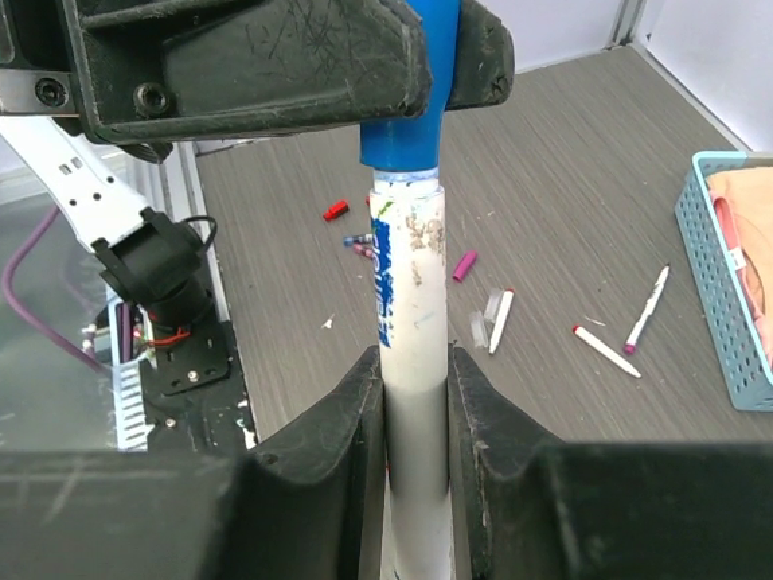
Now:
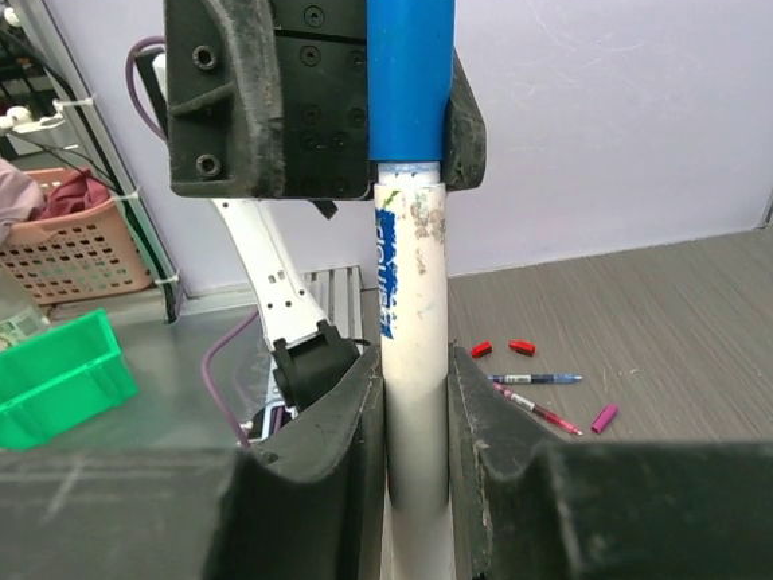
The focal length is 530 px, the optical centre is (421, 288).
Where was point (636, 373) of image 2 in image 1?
[493, 215]
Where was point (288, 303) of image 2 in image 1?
[96, 195]
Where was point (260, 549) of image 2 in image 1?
on the gripper
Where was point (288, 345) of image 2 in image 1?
[110, 244]
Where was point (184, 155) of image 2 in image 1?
moved
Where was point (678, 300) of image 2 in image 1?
[530, 135]
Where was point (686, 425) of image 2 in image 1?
[539, 261]
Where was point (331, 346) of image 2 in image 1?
[164, 235]
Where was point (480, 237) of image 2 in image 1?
hidden
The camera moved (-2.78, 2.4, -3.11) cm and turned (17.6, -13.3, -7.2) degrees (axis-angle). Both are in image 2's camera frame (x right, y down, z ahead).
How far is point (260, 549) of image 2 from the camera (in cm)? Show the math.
In image 1: it moves with the camera, so can't triangulate
Depth by eye ≈ 4.1 cm
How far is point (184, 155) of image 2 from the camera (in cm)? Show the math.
In image 1: it moved, so can't triangulate
Depth by eye ≈ 15.1 cm
